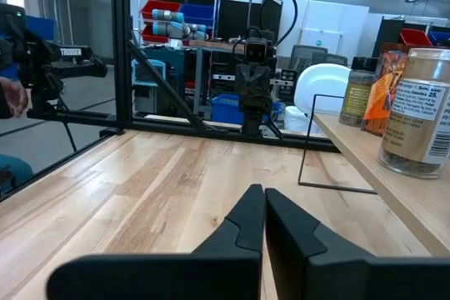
<question>If a sonar at the camera pinged, whose echo would come back first, the lid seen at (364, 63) or the tan-lidded jar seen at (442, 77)?</question>
<answer>the tan-lidded jar</answer>
<question>If the tan-lidded jar were slid straight up to the top edge of the photo, would it still be in the left half?</question>
<answer>no</answer>
<question>Which fits the blank to make this false, farther from or closer to: 'the lid is ___ the camera than the tan-lidded jar'?</question>
<answer>closer to</answer>
